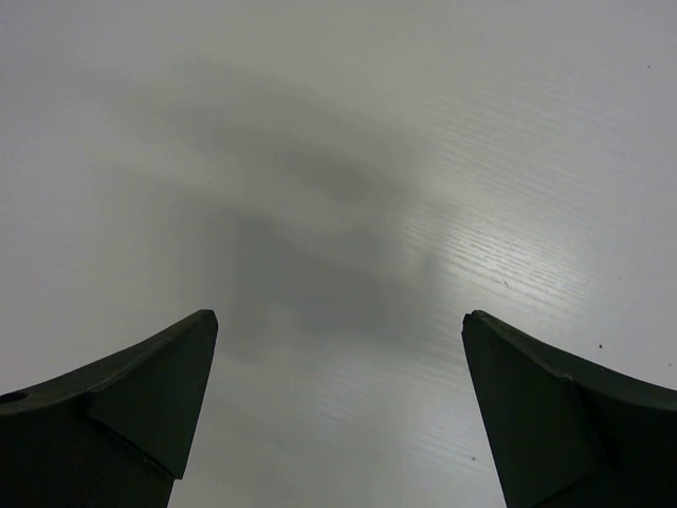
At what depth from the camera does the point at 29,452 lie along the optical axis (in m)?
0.06

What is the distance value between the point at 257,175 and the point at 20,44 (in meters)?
0.16

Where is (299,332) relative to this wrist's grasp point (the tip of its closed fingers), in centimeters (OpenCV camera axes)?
(-2.4, 2.2, 9.6)

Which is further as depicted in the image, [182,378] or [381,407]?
[381,407]

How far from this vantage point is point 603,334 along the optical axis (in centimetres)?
23.0

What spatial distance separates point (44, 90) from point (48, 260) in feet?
0.33

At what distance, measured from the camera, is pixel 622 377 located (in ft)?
0.28

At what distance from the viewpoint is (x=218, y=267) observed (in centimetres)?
24.4

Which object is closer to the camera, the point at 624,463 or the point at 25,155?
the point at 624,463

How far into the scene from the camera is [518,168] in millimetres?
222

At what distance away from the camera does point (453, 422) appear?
0.803 ft

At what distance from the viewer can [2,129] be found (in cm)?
24.4

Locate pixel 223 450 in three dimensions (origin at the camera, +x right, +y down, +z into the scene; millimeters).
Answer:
(-77, 120, 260)

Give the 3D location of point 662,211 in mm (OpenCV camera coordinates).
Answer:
(168, -26, 218)

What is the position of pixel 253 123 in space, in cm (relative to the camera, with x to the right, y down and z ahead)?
(-5.2, -7.6, 23.1)

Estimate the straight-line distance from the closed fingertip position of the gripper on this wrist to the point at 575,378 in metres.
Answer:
0.08

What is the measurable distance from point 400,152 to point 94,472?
0.19m

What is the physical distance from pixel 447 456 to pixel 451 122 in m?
0.19

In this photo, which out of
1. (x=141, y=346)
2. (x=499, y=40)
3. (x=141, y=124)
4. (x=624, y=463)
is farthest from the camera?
(x=141, y=124)

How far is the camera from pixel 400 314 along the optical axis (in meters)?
0.24

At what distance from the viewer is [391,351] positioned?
24.2 centimetres

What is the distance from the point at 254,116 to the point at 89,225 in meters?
0.12

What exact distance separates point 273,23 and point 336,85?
4.8 cm

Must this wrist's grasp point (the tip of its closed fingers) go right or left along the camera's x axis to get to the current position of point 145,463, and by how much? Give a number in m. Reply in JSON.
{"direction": "left", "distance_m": 0.044}

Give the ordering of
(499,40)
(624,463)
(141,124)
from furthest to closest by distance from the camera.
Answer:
1. (141,124)
2. (499,40)
3. (624,463)

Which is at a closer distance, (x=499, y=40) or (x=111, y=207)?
(x=499, y=40)

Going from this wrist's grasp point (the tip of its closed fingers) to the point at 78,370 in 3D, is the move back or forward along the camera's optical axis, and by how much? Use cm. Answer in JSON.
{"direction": "back", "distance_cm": 5.6}
